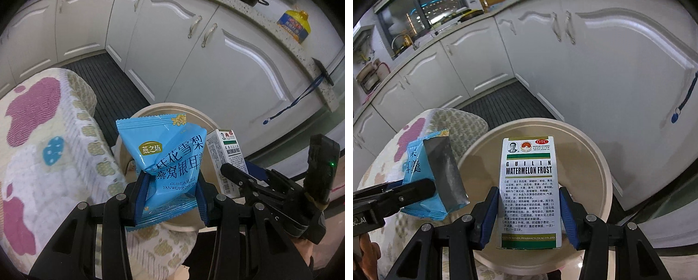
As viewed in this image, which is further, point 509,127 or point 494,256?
point 509,127

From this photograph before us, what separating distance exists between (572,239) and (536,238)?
0.103 ft

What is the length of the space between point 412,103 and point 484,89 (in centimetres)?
72.7

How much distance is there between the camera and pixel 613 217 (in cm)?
44.8

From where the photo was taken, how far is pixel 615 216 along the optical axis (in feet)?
1.46

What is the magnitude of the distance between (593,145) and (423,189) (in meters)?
0.23

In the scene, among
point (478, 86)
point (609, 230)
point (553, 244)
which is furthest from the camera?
point (478, 86)

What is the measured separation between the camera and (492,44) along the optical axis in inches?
39.17

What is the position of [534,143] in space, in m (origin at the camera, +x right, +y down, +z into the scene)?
(0.008, 0.003, 0.134)

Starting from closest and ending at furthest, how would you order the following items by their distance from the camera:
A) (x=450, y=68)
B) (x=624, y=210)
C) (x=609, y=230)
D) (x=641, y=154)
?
1. (x=609, y=230)
2. (x=641, y=154)
3. (x=624, y=210)
4. (x=450, y=68)

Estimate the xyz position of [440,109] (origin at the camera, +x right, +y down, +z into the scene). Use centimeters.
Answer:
(-23.6, -8.9, 34.3)

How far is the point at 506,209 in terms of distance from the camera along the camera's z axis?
100 mm

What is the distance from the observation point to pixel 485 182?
0.985 ft

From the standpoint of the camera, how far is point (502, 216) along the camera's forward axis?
9.7cm

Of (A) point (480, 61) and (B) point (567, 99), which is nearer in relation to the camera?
(B) point (567, 99)

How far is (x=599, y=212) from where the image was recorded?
0.502ft

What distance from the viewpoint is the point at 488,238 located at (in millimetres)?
68

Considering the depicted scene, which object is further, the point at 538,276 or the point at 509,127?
the point at 509,127

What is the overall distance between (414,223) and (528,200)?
0.538 ft

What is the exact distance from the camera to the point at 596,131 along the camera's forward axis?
45.6 cm

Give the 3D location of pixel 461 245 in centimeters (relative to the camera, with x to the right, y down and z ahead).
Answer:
(-3.1, 5.0, 5.0)

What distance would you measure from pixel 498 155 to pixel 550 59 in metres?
0.45

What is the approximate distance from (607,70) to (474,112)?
3.640 ft
